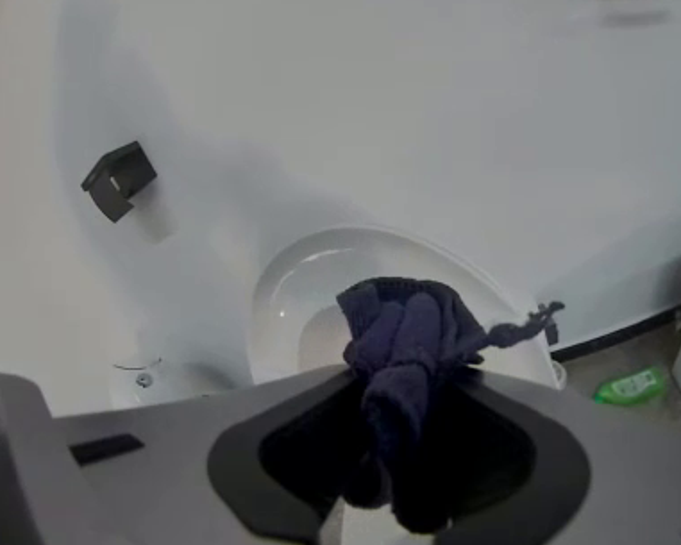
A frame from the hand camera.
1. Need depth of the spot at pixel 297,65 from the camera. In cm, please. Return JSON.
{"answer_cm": 39.0}
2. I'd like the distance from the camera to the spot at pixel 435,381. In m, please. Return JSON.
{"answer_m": 0.089}
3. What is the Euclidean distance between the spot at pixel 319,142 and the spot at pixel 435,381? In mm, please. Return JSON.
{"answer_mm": 476}
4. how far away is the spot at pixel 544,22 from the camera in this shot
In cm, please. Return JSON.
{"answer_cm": 23.4}
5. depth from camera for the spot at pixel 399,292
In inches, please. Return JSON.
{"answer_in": 4.3}
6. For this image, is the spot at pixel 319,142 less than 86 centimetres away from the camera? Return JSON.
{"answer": true}
